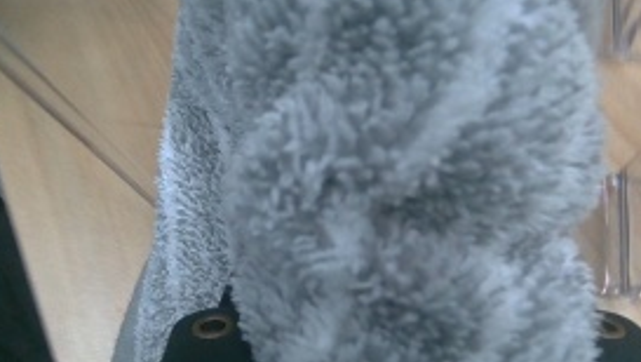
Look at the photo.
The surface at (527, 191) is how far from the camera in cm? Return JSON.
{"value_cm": 6.1}

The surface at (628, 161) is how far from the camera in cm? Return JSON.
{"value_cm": 19.4}

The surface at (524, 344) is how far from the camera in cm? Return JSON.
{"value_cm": 5.9}

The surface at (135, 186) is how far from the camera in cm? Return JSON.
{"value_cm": 21.4}

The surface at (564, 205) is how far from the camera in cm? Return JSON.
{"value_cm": 6.3}

